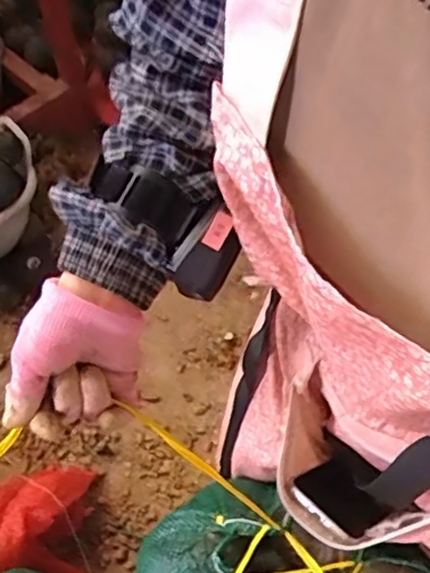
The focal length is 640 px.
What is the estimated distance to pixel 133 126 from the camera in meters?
0.41

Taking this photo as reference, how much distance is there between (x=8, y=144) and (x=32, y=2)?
0.48 m

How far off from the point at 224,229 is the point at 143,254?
54 millimetres

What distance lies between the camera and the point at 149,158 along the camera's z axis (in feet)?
1.36

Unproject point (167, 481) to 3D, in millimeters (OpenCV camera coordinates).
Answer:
(-95, 394, 1234)

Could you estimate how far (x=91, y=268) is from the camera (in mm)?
400

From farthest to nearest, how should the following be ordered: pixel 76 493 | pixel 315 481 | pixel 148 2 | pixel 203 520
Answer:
pixel 76 493, pixel 203 520, pixel 315 481, pixel 148 2

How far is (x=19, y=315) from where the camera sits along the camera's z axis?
146.1cm

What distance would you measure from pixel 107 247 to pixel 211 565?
12.72 inches

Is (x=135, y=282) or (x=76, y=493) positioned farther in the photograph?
(x=76, y=493)

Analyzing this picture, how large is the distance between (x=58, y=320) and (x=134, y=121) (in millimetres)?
126

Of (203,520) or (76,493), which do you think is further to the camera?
(76,493)

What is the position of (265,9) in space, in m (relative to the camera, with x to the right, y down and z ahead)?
(0.018, -0.094, 0.250)

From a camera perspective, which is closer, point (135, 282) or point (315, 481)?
point (135, 282)

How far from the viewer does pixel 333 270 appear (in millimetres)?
265

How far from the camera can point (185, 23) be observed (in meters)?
0.39

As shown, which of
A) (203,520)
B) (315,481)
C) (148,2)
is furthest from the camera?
(203,520)

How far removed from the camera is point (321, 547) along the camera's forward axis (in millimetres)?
584

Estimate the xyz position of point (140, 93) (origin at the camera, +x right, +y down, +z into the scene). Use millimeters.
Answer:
(-44, -110, 417)

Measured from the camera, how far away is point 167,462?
1264mm

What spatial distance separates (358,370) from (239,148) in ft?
0.35

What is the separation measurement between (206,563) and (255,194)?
0.40 m

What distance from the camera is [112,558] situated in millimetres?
1129
